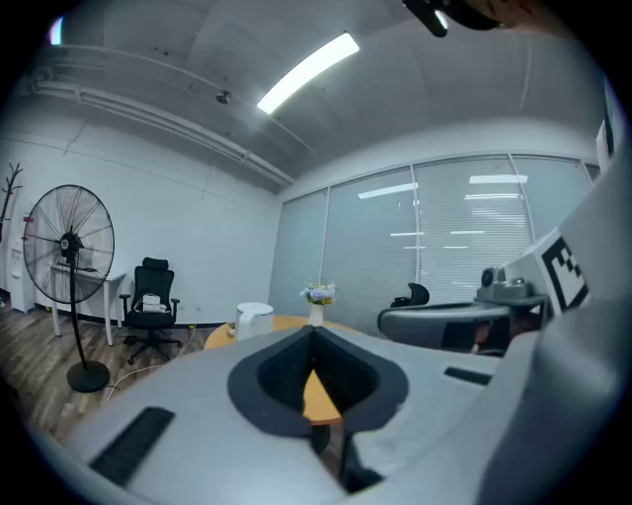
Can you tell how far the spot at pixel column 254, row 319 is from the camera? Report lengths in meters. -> I'd say 0.42 metres.
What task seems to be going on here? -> The gripper seems to be working at or moving toward a round table, but the exact task isn't clear.
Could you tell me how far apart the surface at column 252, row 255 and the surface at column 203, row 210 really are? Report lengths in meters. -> The distance is about 1.09 metres.
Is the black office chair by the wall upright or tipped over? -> The office chair is standing upright.
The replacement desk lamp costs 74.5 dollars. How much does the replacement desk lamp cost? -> The replacement desk lamp costs 74.5 dollars.
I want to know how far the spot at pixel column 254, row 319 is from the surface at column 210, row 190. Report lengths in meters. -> approx 2.44 metres
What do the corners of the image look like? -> The corners are dark because of the round, wide-angle view of the lens.
